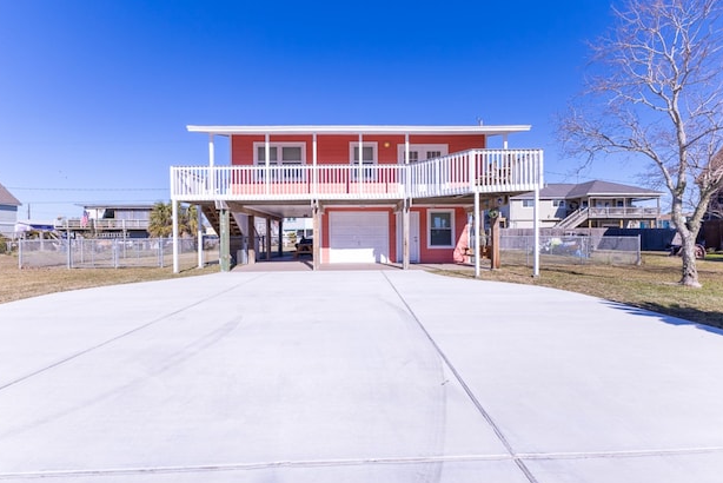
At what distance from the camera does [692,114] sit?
10.4 m

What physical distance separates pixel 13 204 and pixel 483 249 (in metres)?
45.3

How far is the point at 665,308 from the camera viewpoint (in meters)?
7.08

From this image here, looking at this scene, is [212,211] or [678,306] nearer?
[678,306]

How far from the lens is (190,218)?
33153 mm

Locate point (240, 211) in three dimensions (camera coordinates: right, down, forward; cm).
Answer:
(-499, -125, 1508)

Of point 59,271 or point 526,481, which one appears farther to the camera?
point 59,271

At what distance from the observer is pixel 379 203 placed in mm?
15101

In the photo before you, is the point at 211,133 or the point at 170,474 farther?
the point at 211,133

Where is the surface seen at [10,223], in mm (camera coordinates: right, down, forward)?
(-34771, -1823, 35904)

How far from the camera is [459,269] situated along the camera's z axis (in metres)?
13.8

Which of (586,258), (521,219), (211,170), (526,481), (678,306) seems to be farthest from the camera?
(521,219)

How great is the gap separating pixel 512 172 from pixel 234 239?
11.3m

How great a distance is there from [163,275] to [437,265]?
34.3 feet

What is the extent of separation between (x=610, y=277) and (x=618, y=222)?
110 feet

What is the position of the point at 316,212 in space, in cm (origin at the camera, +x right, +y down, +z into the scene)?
(-174, -111, 1401)

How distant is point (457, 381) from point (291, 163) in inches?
551

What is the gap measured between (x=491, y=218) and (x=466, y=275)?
2.93 metres

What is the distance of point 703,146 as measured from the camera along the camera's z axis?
10740mm

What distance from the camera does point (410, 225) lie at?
16.5 metres

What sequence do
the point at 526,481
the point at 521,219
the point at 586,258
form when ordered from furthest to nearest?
the point at 521,219 > the point at 586,258 > the point at 526,481

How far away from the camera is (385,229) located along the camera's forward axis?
54.7 ft

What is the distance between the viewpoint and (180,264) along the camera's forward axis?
17895mm
